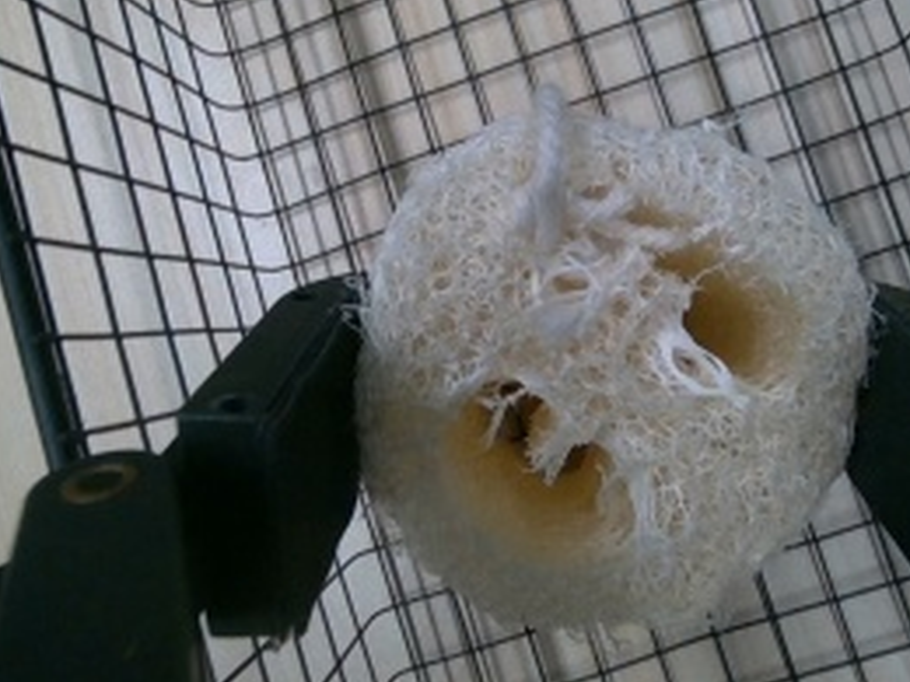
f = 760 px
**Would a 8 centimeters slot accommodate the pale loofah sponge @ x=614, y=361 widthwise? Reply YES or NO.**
YES

